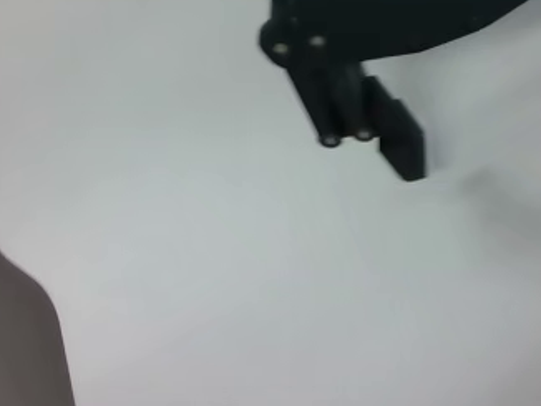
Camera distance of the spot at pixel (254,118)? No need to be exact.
From the lens, the spot at pixel (254,118) is about 37cm away.
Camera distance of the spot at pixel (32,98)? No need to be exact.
From the lens, the spot at pixel (32,98) is about 44cm away.
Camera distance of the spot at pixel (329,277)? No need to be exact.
From the lens, the spot at pixel (329,277) is about 32cm away.
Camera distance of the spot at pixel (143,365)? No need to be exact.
From the lens, the spot at pixel (143,365) is about 34cm away.
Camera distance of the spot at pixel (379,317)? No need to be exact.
From the lens, the spot at pixel (379,317) is about 31cm away.
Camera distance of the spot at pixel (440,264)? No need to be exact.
From the lens, the spot at pixel (440,264) is about 30cm away.
